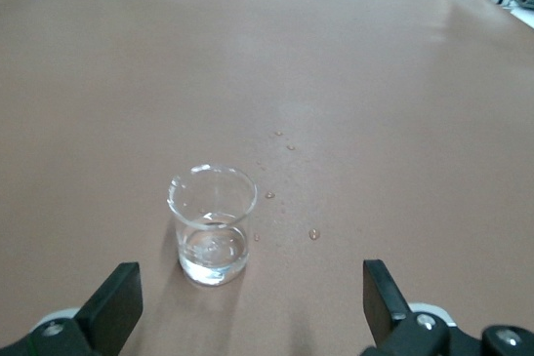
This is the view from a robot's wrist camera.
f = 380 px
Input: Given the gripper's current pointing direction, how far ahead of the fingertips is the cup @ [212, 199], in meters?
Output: 0.072 meters
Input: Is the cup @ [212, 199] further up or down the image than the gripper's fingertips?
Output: up
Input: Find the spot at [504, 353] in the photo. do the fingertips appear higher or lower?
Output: higher
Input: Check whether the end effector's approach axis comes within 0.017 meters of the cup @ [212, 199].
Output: nope
